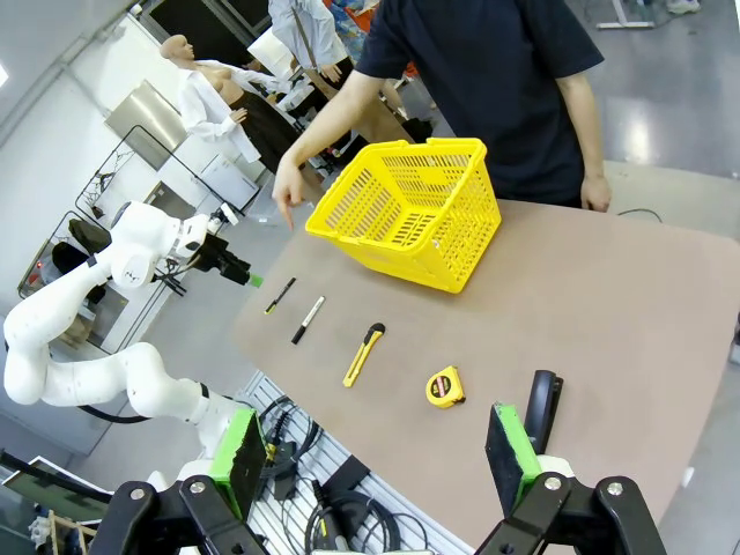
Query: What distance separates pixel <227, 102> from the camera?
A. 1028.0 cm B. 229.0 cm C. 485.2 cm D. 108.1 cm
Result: B
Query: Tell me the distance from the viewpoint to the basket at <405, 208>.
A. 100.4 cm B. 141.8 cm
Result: A
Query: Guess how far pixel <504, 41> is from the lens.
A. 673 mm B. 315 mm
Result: A
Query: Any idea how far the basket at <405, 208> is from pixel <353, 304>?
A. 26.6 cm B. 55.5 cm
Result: A
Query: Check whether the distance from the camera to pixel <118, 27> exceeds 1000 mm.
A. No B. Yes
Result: B
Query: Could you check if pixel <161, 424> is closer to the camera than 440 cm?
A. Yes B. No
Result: A
